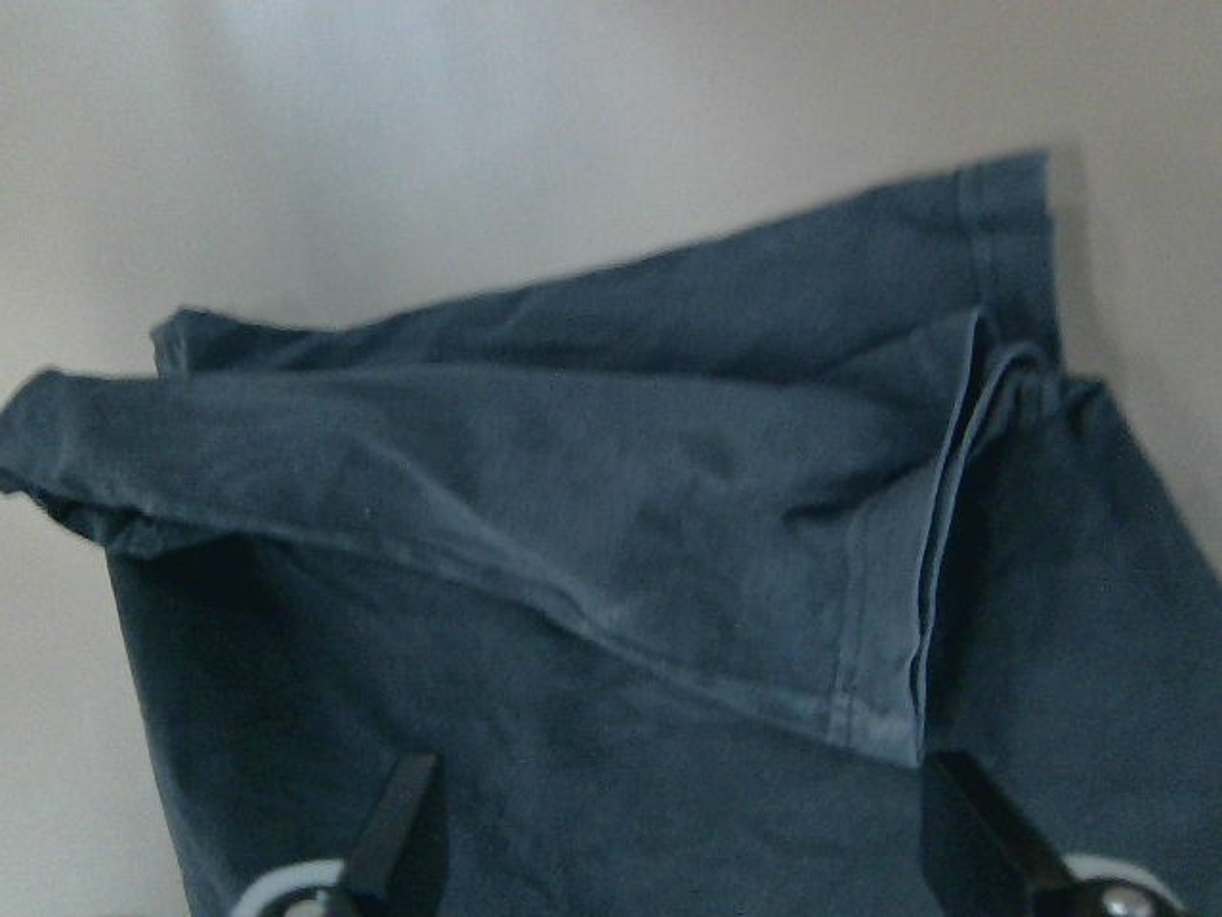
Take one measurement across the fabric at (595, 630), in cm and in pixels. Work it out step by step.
True size ~ 35.1 cm
Edge pixels: (144, 714), (1178, 522)
Size in the image = sqrt((1178 - 144)**2 + (714 - 522)**2) = 1052 px
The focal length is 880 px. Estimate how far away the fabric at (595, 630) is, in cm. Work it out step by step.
Distance from the camera = focal length * true size / size in the image = 880 * 35.1 / 1052 = 29.4 cm
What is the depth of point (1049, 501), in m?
0.267
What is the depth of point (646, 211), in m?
0.330
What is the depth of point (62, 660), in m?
0.395
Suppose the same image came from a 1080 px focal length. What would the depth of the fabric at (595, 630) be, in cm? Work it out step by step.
Distance from the camera = focal length * true size / size in the image = 1080 * 35.1 / 1052 = 36.0 cm
